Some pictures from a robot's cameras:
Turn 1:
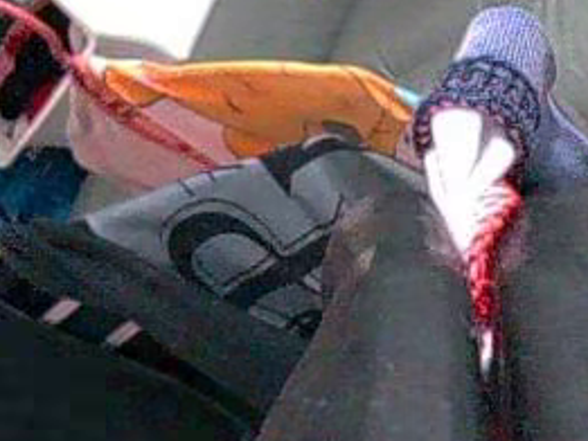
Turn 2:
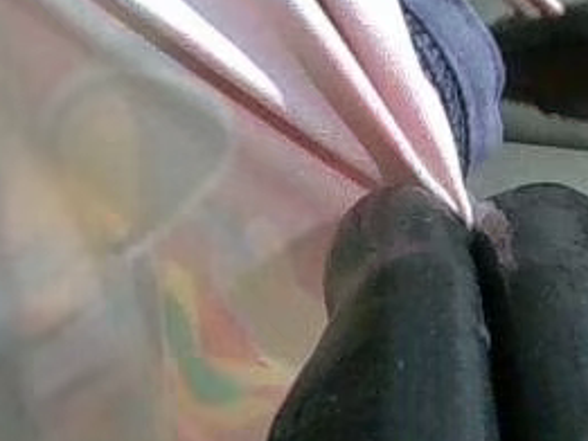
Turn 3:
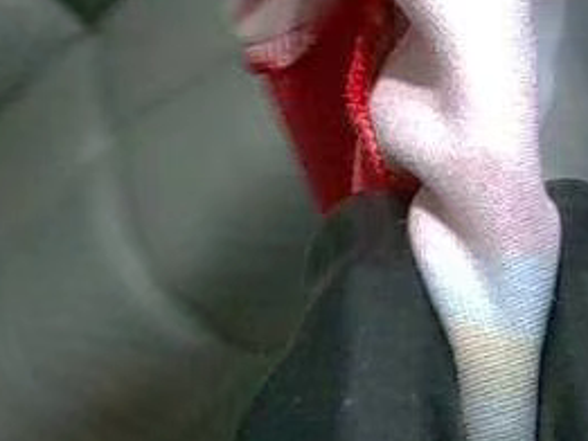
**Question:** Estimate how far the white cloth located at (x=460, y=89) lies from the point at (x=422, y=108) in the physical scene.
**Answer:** 0.5 cm

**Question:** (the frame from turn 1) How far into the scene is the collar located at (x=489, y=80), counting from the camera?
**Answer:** 9.0 cm

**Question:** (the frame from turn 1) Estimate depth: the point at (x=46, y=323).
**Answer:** 54.9 cm

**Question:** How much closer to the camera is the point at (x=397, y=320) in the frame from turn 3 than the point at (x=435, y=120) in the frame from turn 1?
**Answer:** 2.2 cm

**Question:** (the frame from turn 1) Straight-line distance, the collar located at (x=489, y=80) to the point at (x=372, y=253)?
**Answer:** 2.4 cm

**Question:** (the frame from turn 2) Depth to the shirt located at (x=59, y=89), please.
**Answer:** 13.5 cm

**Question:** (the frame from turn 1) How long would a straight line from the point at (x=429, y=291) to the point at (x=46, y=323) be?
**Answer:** 50.5 cm

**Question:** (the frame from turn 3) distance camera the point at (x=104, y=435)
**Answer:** 84.5 cm

